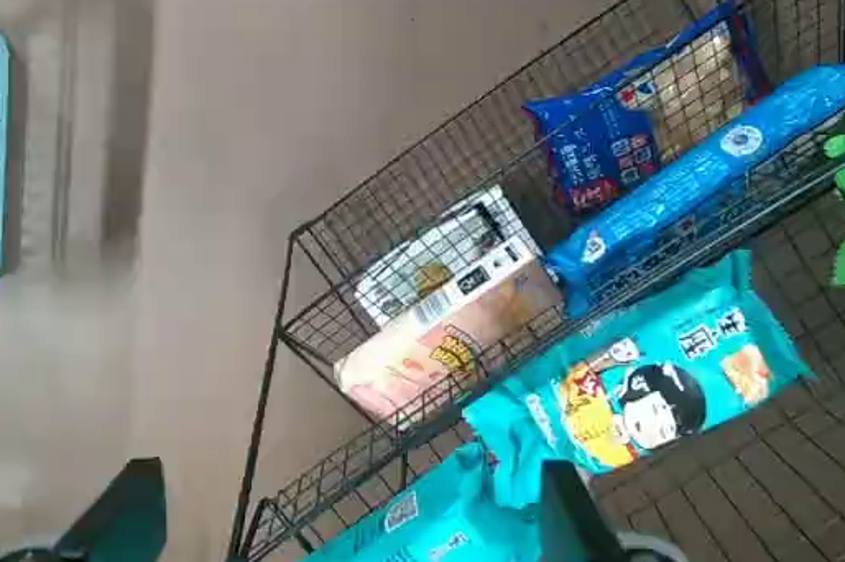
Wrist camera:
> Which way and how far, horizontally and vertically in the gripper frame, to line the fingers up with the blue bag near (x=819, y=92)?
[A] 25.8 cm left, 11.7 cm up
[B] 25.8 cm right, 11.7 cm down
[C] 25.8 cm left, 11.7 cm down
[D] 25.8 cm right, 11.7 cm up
D
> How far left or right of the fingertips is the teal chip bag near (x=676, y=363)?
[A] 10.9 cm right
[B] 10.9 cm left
A
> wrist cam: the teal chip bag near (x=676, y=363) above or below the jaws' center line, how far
0.4 cm up
